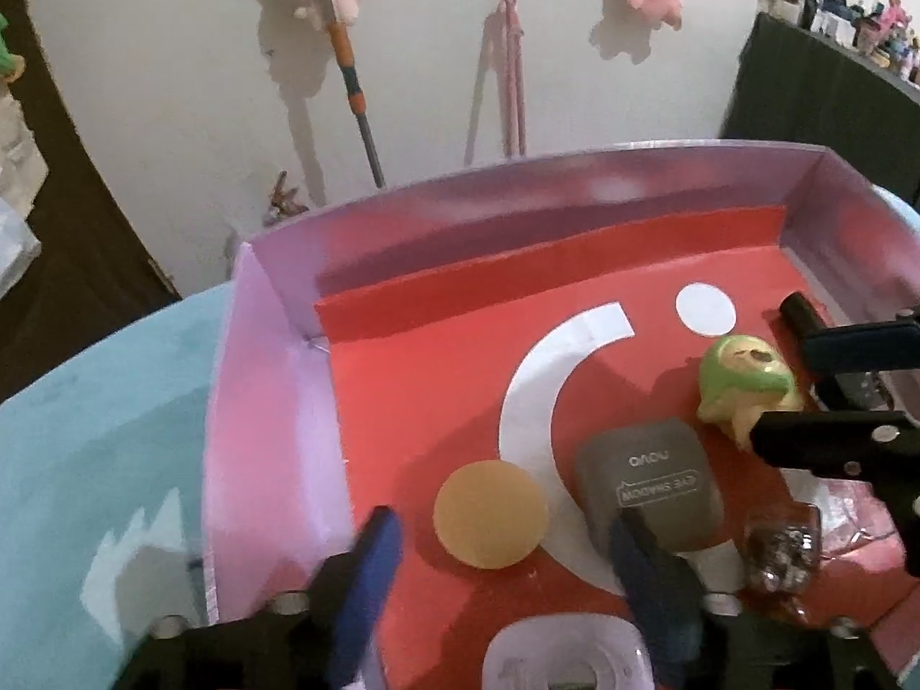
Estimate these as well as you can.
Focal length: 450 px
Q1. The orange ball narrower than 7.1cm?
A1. Yes

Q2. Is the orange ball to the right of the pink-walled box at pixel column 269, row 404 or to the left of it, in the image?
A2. right

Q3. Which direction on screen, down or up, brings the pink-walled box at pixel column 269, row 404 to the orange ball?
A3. down

